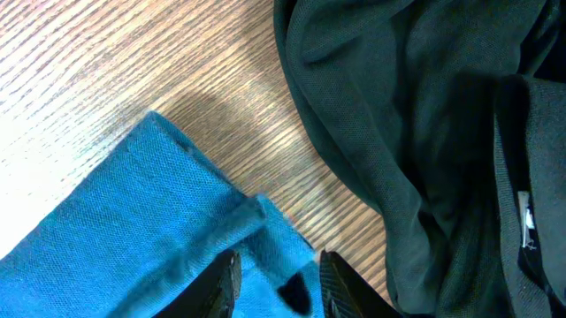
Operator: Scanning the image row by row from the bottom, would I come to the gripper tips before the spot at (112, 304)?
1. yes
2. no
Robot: 2. no
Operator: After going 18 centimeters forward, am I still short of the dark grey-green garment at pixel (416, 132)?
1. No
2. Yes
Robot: 1. No
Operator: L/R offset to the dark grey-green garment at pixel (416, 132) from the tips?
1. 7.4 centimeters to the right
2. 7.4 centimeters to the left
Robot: 1. 7.4 centimeters to the right
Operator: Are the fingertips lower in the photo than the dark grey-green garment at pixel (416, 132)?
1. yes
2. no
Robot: 1. yes
